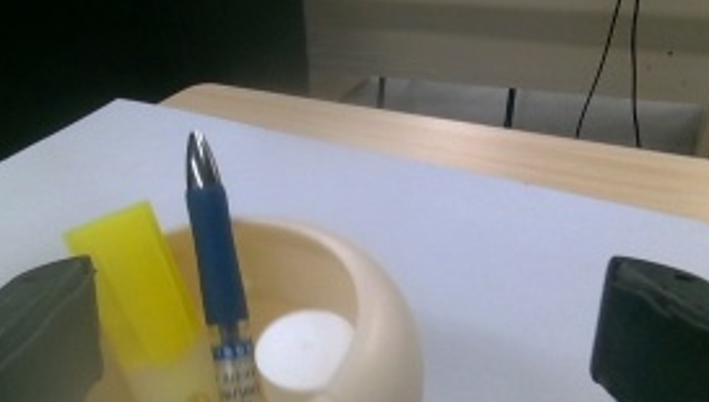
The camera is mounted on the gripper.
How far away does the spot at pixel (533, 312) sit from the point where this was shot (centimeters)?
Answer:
25.4 cm.
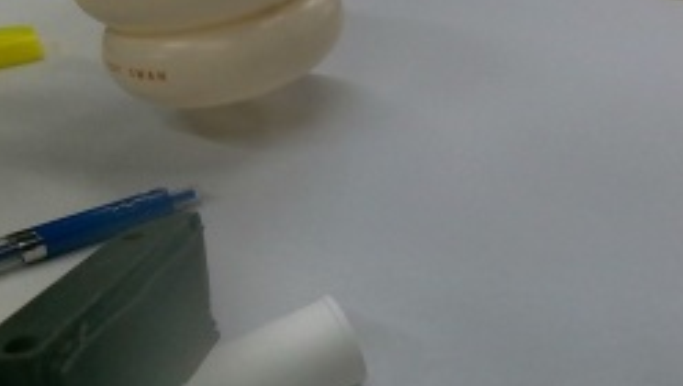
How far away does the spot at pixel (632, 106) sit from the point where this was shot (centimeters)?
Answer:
26.1 cm.
